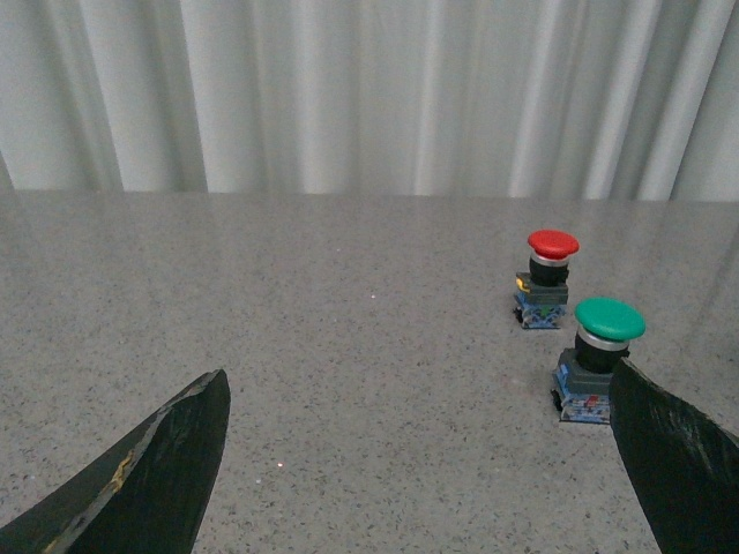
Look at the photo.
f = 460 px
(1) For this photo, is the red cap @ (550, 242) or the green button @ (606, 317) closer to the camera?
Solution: The green button.
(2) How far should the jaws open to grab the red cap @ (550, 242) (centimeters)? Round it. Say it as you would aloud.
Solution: Four centimetres.
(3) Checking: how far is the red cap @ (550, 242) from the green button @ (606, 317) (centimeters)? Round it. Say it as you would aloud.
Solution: Ten centimetres.
